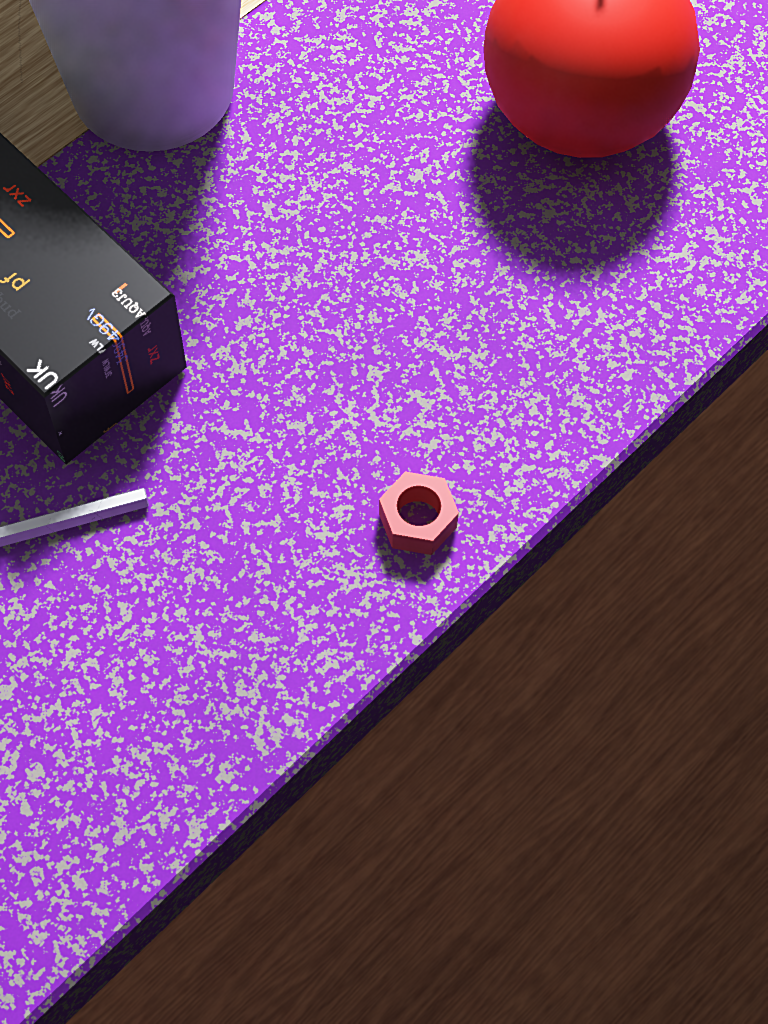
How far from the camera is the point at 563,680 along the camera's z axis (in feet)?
3.923

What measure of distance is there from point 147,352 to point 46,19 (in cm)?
9.8

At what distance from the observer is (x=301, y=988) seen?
1.110 metres

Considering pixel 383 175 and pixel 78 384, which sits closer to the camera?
pixel 78 384

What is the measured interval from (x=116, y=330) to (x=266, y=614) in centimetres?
8.7

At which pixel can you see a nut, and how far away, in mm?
(420, 492), 506 mm

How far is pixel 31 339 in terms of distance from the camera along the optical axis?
19.03 inches

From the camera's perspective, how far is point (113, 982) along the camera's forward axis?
3.641 ft

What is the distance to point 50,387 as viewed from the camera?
0.477 meters

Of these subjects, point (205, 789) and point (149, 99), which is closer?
point (205, 789)

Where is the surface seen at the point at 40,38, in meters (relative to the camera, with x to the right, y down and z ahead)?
(-0.109, -0.150, 0.577)

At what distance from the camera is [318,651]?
492 mm

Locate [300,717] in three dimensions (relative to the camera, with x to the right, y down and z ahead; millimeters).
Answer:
(-22, 55, 484)

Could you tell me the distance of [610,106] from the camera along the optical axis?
0.520 metres

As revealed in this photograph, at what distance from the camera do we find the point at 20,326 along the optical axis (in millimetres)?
485

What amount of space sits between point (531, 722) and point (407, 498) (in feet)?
2.282

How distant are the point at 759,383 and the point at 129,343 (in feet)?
2.853

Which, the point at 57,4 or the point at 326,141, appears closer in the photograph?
the point at 57,4
